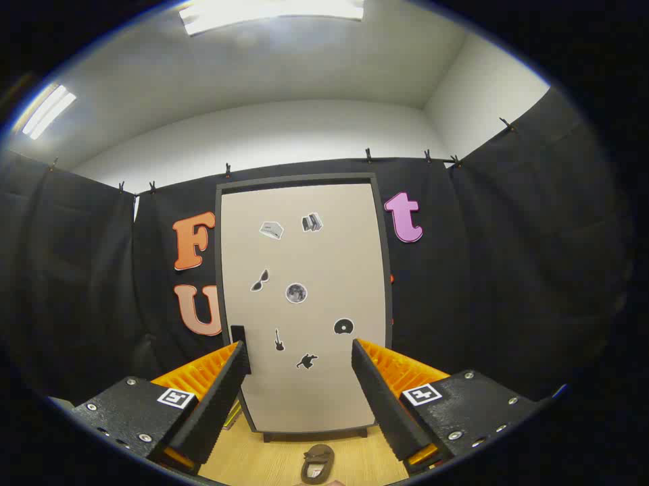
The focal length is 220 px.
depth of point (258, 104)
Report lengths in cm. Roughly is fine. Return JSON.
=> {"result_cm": 159}
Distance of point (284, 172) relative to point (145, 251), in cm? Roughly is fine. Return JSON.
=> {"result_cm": 96}
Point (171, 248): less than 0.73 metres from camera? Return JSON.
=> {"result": false}
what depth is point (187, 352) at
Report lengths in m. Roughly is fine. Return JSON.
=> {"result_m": 0.90}
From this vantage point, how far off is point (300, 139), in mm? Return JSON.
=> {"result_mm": 1488}
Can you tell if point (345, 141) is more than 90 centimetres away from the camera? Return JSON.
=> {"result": true}
